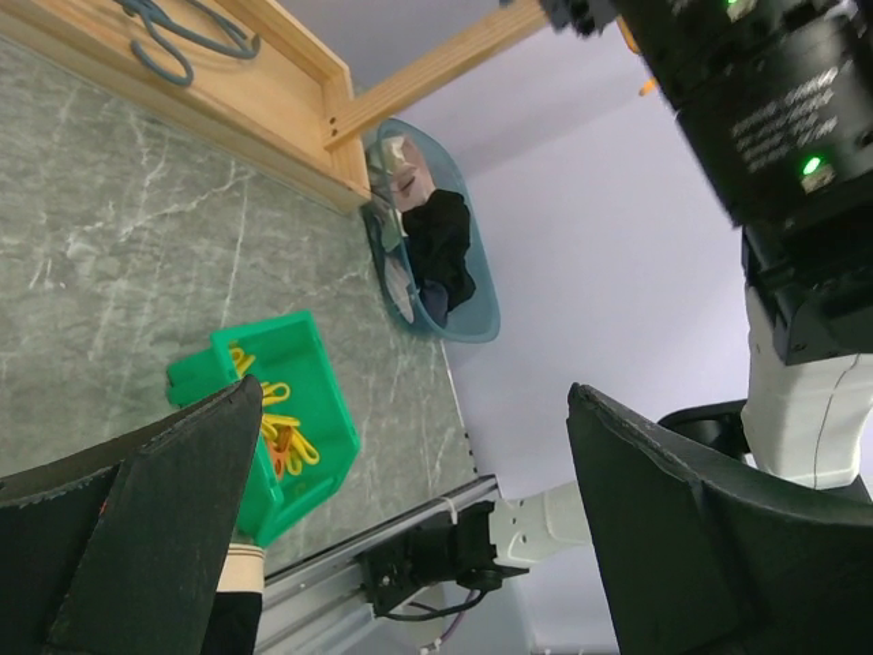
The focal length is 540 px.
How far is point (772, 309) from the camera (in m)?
0.241
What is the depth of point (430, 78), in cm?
68.2
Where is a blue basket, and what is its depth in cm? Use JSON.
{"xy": [474, 321], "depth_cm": 90.7}
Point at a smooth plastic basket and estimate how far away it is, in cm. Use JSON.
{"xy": [287, 347], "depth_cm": 51.2}
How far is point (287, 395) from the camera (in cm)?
51.1
